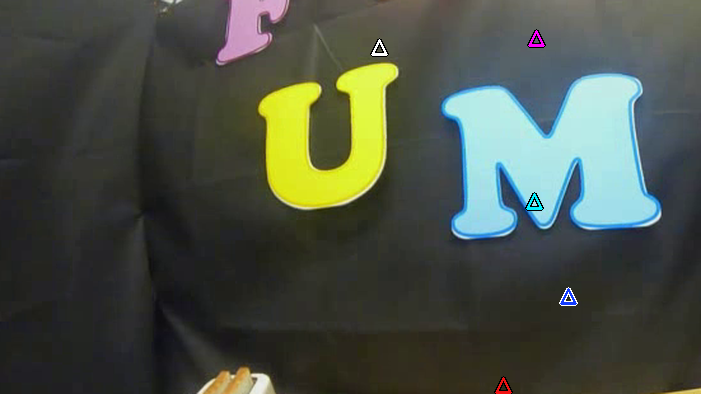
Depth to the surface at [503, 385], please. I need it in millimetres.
Close to 692 millimetres.
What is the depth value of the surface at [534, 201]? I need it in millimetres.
About 697 millimetres.
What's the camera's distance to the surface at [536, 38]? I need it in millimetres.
About 726 millimetres from the camera.
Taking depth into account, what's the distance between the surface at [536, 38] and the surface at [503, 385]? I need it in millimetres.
Straight line: 805 millimetres.
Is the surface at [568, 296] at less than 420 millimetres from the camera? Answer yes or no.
No.
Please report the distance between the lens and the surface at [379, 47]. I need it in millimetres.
855 millimetres, roughly.
